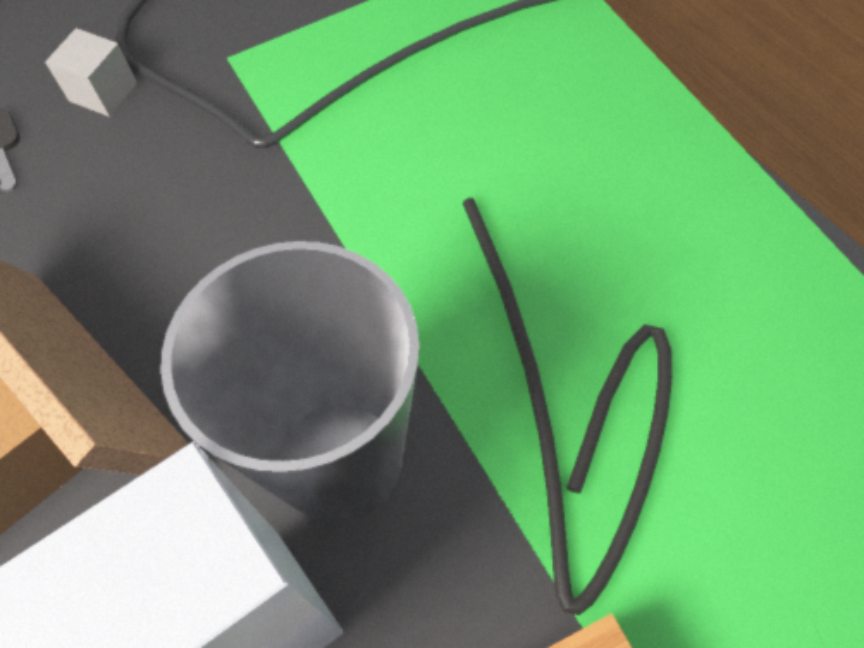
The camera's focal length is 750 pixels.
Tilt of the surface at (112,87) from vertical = 0 deg
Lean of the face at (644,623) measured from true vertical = 90 deg
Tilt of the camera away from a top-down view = 29 deg
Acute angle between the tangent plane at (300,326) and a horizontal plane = 83 deg
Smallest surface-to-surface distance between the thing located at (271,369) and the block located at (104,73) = 0.206 meters
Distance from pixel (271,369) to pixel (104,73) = 0.216 meters
